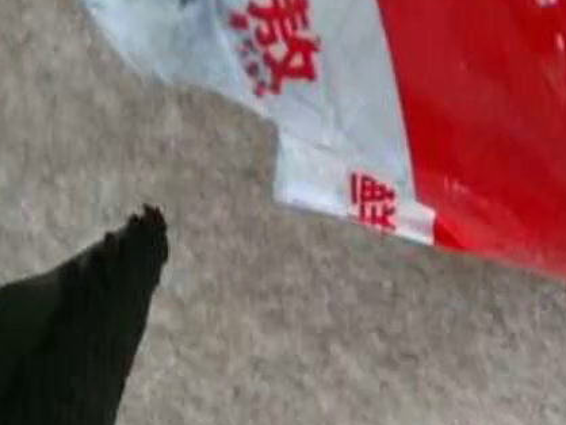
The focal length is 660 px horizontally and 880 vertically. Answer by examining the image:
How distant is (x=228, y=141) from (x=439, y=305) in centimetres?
5.1

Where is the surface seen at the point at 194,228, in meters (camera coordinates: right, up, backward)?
(-0.019, -0.003, -0.152)

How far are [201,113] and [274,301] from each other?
1.36 inches

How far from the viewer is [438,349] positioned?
5.32 inches

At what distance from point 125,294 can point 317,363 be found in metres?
0.053

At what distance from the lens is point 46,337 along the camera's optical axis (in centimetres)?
9.1

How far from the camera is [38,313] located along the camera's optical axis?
94mm

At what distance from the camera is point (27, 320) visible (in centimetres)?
9.3

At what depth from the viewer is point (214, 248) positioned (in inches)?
5.95

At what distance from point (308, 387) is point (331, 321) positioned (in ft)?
0.052

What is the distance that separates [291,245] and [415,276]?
0.027 m

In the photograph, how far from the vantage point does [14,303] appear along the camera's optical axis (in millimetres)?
96

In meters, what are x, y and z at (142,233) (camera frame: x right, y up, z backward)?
(-0.024, -0.003, -0.120)

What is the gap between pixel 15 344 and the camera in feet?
0.292

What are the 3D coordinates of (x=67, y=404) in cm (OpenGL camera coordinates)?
(-2.9, -2.0, -9.4)

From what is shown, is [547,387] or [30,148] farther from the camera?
[30,148]

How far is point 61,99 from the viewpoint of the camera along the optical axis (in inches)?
6.15

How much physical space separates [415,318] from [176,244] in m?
0.056

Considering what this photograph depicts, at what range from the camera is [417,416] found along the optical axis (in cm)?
14.2
